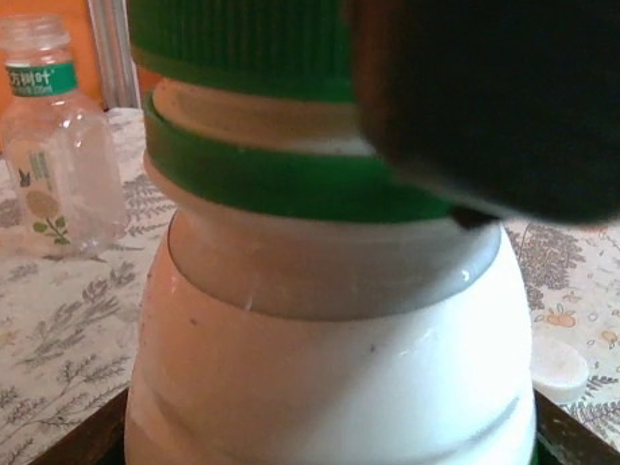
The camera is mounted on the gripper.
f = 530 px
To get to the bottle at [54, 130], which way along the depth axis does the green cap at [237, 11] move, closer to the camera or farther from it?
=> farther
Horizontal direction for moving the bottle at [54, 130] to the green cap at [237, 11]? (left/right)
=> right
